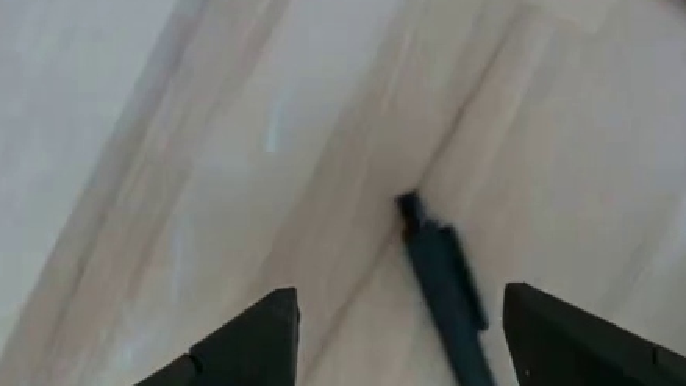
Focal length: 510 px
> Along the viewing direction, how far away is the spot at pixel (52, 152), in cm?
Approx. 12.2 centimetres
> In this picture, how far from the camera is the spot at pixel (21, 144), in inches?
Approx. 4.8 inches
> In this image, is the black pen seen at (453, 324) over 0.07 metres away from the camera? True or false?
True
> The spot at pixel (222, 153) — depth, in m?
Approx. 0.125 metres
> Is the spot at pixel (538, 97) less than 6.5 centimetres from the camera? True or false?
False
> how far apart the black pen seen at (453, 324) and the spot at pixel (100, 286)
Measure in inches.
Approx. 3.6 inches
